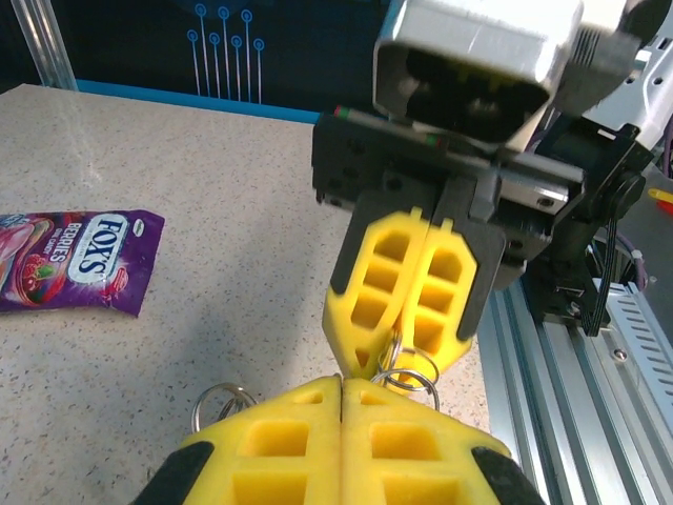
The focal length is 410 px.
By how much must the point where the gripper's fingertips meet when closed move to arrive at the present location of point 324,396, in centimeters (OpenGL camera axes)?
(-0.4, 0.6, 1.3)

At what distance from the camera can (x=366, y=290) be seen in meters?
0.14

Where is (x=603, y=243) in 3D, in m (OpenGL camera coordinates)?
(0.293, 0.009, -0.446)

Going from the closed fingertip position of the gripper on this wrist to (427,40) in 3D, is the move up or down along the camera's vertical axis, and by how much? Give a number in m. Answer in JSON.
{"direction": "up", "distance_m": 0.081}

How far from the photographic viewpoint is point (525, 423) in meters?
0.30

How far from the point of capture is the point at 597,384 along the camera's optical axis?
32.6 cm

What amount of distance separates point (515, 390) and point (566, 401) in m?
0.04

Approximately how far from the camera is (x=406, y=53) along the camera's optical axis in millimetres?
94

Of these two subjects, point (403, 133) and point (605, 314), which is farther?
point (605, 314)

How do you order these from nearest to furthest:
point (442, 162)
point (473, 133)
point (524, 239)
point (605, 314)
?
point (473, 133) < point (442, 162) < point (524, 239) < point (605, 314)

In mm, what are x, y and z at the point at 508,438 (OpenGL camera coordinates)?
(121, -131, -287)

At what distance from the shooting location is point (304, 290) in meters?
0.38

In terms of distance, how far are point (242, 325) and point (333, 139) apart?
23.2 centimetres

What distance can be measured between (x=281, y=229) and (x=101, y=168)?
25.0 centimetres

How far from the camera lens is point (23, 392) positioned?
0.28m

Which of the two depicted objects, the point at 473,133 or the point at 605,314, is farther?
the point at 605,314

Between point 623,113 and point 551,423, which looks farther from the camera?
point 623,113

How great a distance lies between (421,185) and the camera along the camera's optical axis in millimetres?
145

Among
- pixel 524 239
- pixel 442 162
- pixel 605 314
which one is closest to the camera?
pixel 442 162

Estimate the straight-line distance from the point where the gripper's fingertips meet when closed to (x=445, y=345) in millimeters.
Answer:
51

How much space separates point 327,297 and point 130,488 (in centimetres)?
20.5

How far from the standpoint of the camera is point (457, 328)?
0.13m

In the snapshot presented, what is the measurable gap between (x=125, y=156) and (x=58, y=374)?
0.33 meters

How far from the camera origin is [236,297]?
36.4 centimetres

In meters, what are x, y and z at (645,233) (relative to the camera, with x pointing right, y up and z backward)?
(0.385, 0.024, -0.505)

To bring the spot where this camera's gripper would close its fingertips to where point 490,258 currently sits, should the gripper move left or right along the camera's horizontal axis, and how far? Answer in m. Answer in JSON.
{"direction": "right", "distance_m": 0.049}

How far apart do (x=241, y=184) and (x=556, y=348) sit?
380mm
